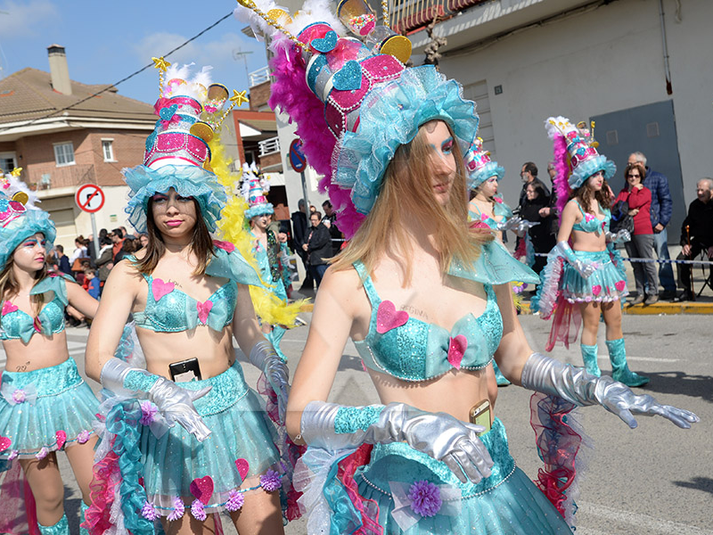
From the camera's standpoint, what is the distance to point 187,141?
358cm

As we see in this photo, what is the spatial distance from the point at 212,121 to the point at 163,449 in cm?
174

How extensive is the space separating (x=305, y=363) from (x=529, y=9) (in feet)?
43.1

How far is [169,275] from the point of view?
3.41 metres

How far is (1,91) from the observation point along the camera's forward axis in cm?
3659

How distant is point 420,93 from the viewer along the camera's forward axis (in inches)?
87.0

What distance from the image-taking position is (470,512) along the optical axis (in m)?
2.06

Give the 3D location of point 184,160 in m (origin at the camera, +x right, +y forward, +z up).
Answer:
(-0.83, 3.52, 0.52)

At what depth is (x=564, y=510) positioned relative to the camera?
2.49m

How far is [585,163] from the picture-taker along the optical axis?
22.4 ft

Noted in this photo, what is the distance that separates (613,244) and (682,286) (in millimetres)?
4331

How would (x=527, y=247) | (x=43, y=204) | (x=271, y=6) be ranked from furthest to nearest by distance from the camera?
(x=43, y=204) → (x=527, y=247) → (x=271, y=6)

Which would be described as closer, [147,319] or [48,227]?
[147,319]

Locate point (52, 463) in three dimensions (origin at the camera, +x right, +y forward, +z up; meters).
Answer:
(-1.88, 4.48, -1.21)

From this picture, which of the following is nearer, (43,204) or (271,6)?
(271,6)

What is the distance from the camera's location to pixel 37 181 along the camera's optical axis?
34.1 m

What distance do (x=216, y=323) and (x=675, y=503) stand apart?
2.79m

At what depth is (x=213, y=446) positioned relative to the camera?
3190mm

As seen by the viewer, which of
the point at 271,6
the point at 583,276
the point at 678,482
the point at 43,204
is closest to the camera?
the point at 271,6

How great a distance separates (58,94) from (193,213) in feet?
124

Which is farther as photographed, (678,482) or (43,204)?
(43,204)

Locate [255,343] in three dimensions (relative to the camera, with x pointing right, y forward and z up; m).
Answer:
(-0.48, 3.49, -0.36)

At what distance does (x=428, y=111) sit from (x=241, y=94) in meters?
2.16
